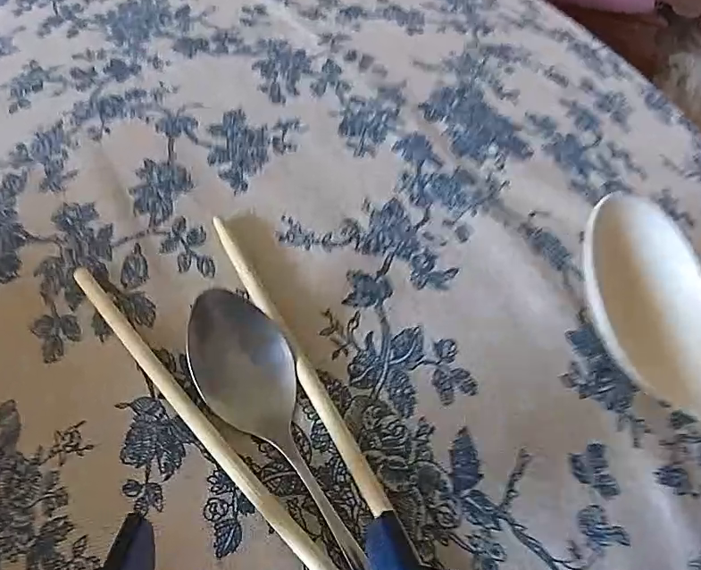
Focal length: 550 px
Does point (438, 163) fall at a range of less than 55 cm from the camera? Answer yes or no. Yes
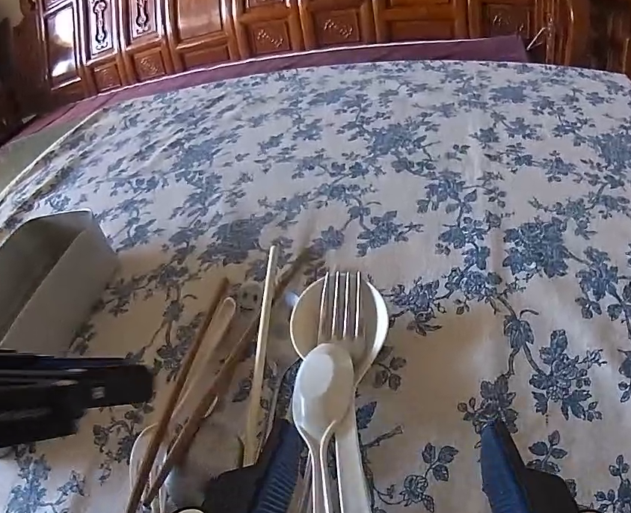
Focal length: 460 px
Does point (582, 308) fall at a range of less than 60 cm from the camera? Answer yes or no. Yes
